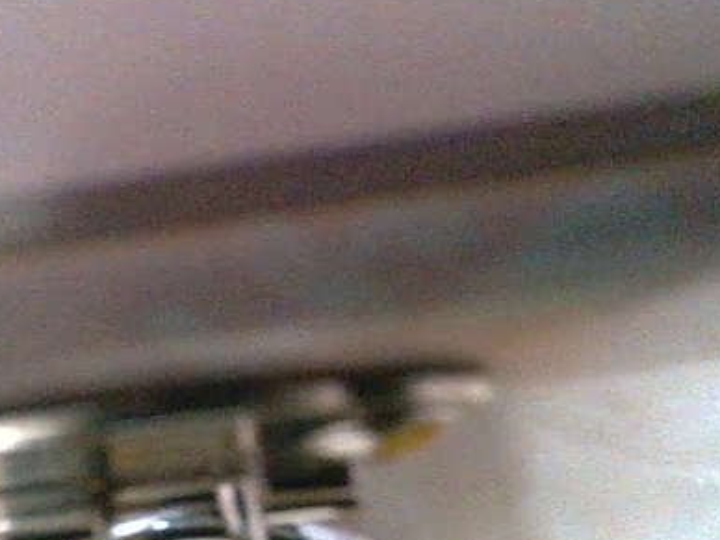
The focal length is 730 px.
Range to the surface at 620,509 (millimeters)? 98 millimeters.
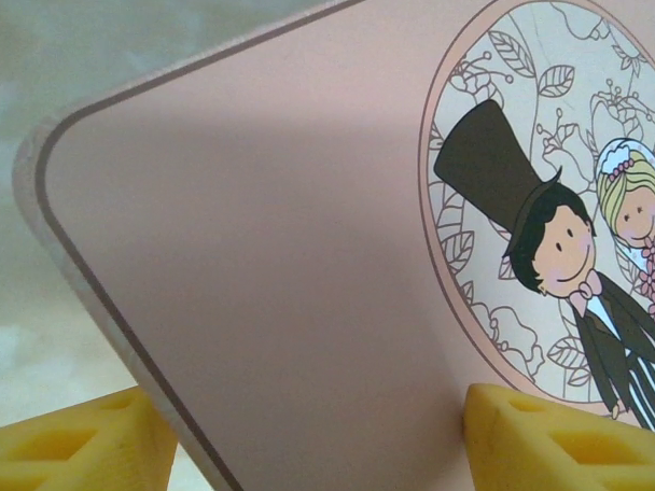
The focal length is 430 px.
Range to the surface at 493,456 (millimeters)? 79 millimeters.
